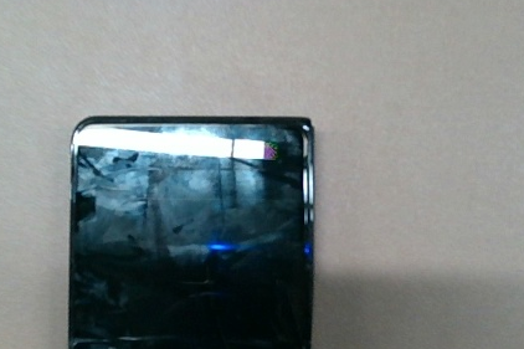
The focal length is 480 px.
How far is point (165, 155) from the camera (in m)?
0.139
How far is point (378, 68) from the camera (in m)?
0.151
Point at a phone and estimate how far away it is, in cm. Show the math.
Position in the image: (193, 208)
Edges: (70, 309), (311, 309)
Size in pixels = 311 − 70 = 241 px
Real size ≈ 6.9 cm
Distance = focal length × real size / size in pixels = 480 × 6.9 / 241 = 13.7 cm
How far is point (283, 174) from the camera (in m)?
0.139
